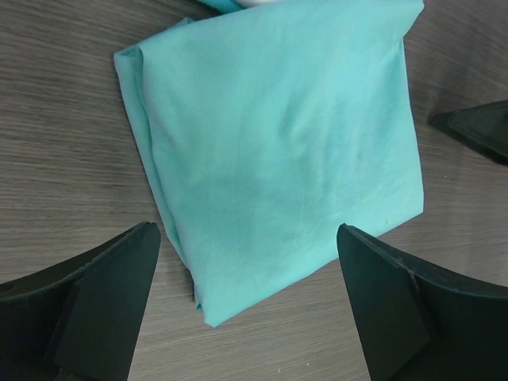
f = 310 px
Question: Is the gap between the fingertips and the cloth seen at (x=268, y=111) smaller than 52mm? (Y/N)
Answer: N

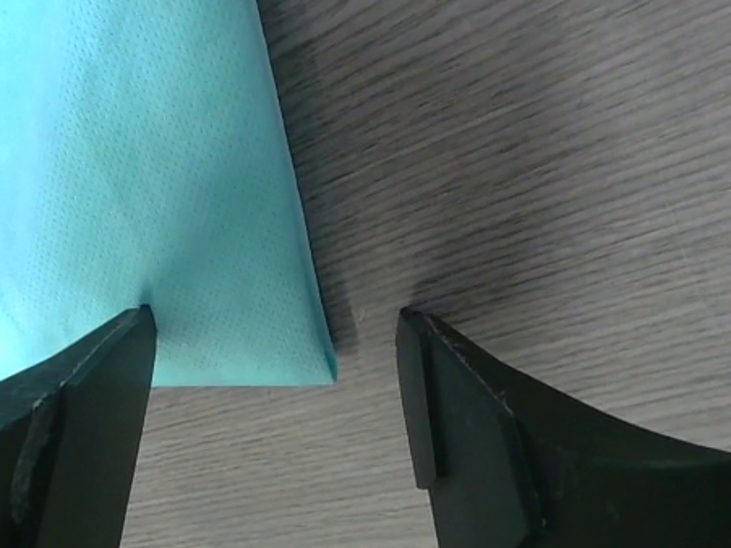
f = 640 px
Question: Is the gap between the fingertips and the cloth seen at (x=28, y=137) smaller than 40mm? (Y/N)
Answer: N

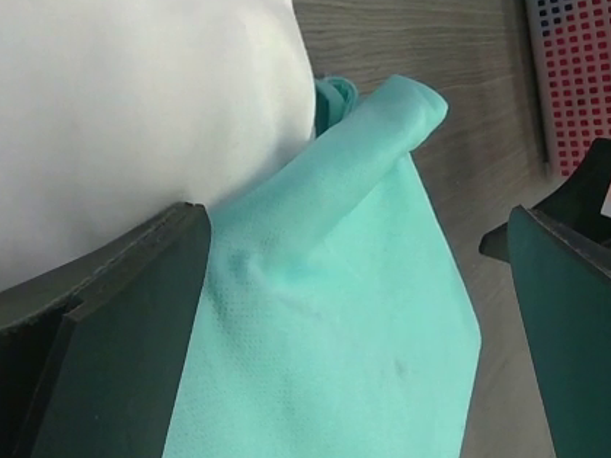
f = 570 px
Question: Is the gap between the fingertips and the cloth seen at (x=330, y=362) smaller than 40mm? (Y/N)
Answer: N

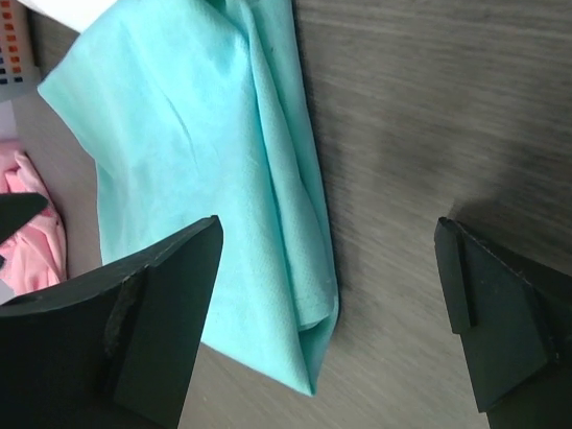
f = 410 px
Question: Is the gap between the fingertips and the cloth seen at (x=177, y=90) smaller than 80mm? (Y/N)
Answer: N

